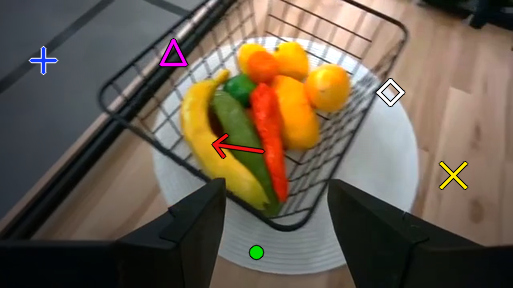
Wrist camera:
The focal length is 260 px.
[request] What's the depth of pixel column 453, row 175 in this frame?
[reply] 360 mm
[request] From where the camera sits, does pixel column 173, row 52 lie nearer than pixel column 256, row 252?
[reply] no
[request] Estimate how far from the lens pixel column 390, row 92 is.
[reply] 417 mm
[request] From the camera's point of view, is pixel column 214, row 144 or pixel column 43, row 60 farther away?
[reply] pixel column 43, row 60
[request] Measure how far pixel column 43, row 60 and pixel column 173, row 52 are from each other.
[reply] 1517 mm
